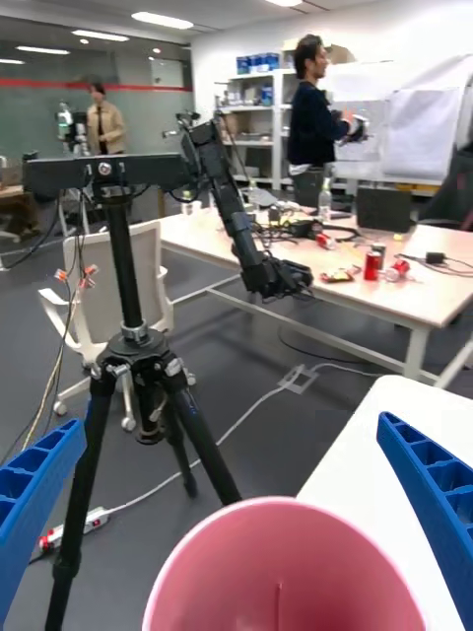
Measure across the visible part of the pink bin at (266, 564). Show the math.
Actual size ≈ 14.6 cm
Edge pixels: (165, 564), (390, 564)
Size in pixels = 390 - 165 = 225 px
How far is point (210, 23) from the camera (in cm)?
609.8
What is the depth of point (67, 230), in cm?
512.0
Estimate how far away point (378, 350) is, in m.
2.38
